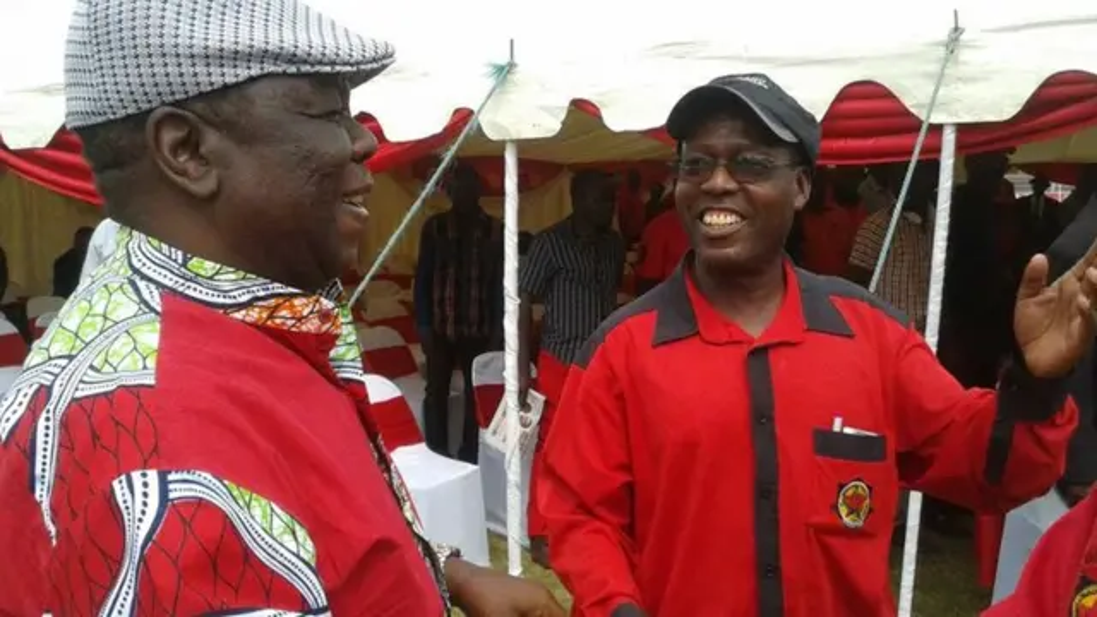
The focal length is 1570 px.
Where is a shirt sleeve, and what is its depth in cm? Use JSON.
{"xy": [979, 432], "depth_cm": 275.2}
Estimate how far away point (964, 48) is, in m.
4.091
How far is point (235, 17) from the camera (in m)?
2.121
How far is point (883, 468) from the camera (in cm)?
283.1
